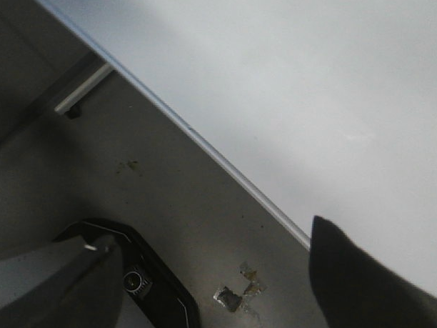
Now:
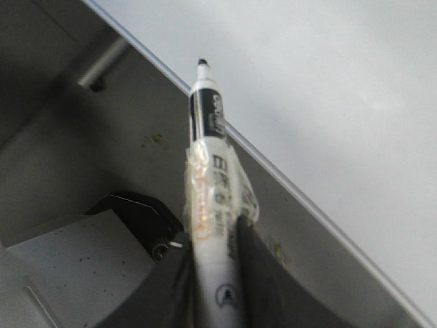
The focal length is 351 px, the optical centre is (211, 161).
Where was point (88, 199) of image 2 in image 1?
[57, 227]
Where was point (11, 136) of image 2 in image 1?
out of view
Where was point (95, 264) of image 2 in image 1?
hidden
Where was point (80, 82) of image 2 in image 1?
[56, 109]
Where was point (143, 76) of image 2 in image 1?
[121, 104]
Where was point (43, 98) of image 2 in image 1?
[16, 123]
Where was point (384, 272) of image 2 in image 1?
hidden
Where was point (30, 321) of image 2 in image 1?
out of view
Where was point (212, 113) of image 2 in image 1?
moved
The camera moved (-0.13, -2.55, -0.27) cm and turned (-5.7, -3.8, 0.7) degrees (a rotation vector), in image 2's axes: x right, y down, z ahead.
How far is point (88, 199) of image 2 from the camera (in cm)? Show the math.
Match in image 1: (57, 227)
Lens distortion: small
Corrected for the turn = (57, 227) rotated by (5.7, 3.8, -0.7) degrees = (86, 192)
Parallax in y = 192 - 199 = -7 px, too small to triangulate
Depth by eye ≈ 121.1 cm
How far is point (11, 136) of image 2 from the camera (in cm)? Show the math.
Match in image 1: out of view, so can't triangulate
Depth by eye ≈ 125.1 cm
